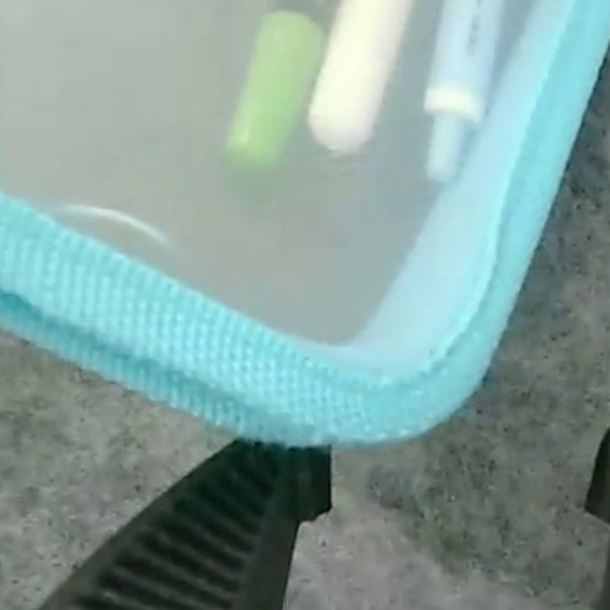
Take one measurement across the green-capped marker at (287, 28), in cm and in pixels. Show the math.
Real size ≈ 1.4 cm
Edges: (263, 21), (326, 40)
Size in pixels = sqrt((326 - 263)^2 + (40 - 21)^2) = 66 px
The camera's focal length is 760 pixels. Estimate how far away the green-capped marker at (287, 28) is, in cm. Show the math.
Depth = focal length * real size / size in pixels = 760 * 1.4 / 66 = 16.1 cm
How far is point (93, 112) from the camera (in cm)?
16.3
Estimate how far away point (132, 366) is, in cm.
10.1
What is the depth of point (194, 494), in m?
0.104
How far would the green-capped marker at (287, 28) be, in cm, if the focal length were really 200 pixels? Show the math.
Depth = focal length * real size / size in pixels = 200 * 1.4 / 66 = 4.2 cm
